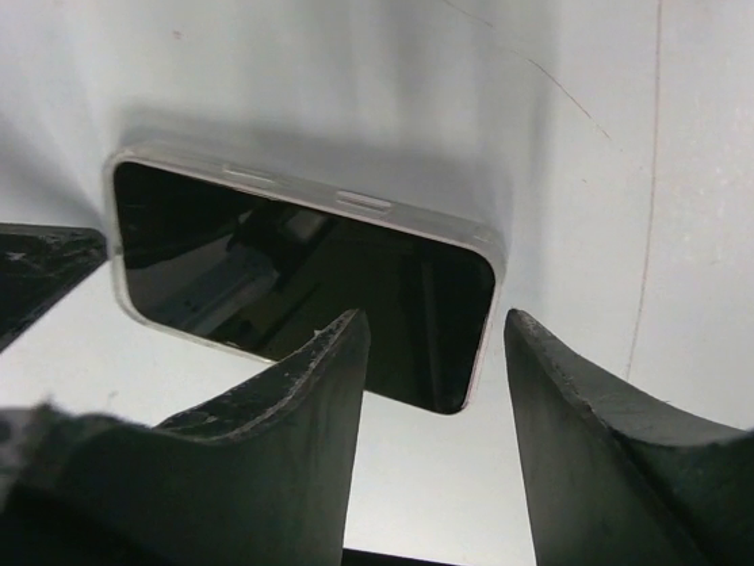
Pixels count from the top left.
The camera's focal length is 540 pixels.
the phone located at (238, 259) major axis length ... 149 millimetres
